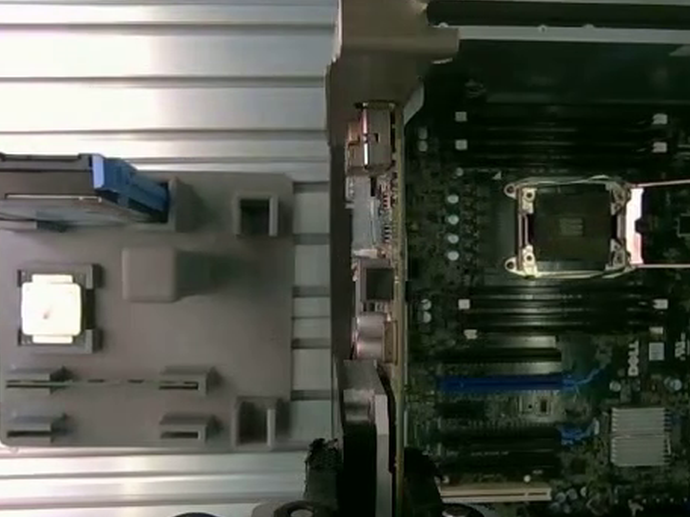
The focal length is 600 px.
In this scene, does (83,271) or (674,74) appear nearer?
(674,74)

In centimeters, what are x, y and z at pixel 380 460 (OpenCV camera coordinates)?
(0.8, 4.6, 13.4)

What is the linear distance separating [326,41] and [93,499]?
1.284 feet

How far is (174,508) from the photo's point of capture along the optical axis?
44.5cm

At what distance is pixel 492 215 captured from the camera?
1.449 feet

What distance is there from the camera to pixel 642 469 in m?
0.445

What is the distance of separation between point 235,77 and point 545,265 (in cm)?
27.1

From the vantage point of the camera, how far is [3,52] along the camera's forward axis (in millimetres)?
449

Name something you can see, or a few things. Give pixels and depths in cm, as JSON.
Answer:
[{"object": "gpu", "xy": [365, 419], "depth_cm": 14.0}]

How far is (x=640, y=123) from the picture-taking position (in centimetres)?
44.4

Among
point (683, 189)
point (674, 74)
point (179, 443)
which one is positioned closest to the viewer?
point (674, 74)

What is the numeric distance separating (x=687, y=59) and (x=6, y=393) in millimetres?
492

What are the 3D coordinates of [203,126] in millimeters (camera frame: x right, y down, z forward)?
(-106, -99, 452)

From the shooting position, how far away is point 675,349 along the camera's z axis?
449mm

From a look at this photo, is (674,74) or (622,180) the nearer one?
(674,74)

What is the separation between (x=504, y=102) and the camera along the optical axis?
442 millimetres

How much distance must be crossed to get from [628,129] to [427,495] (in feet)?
1.324

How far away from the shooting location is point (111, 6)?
452mm
